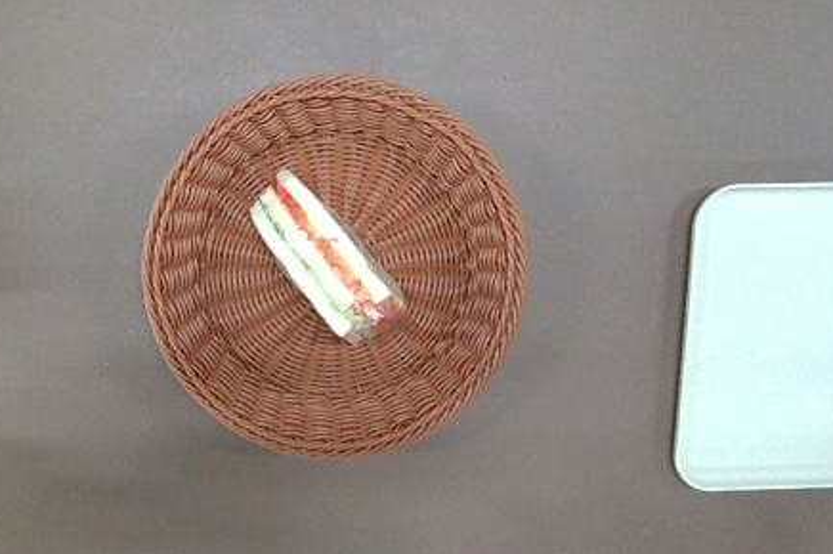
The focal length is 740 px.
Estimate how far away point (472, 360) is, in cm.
58.9
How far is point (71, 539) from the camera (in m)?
0.67
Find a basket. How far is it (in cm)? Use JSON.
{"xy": [213, 333], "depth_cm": 61.4}
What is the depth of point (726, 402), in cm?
64.3
